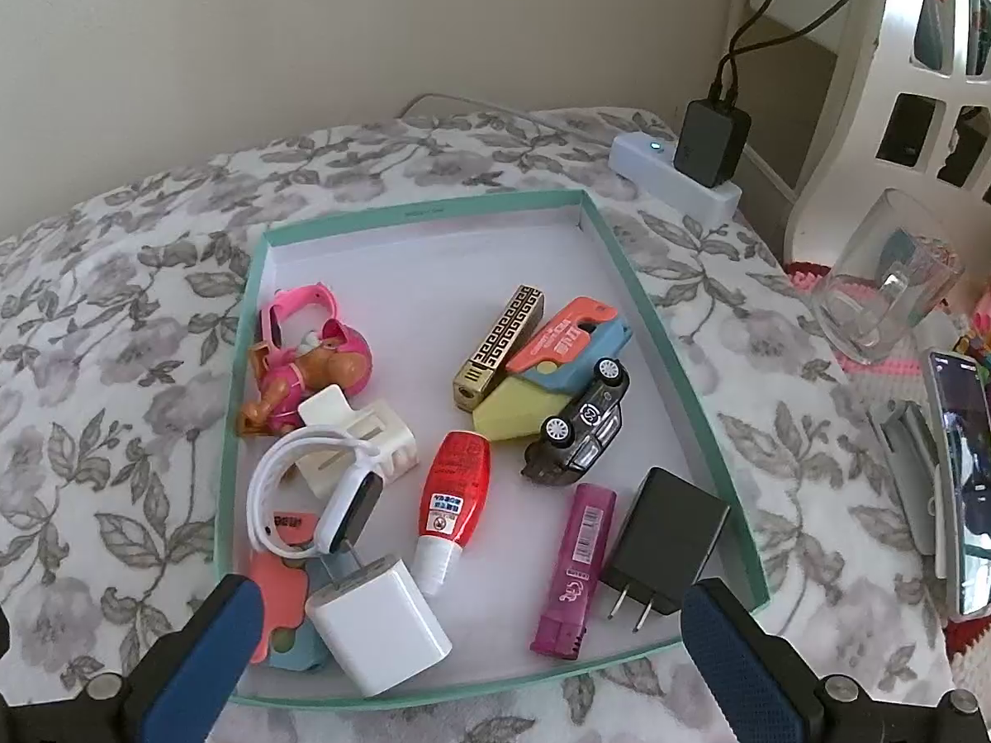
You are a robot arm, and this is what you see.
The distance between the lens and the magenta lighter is 19.4 centimeters.
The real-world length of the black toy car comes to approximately 6.8 centimeters.
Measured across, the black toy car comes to 2.7 centimeters.
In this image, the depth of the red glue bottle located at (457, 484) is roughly 21.8 centimeters.
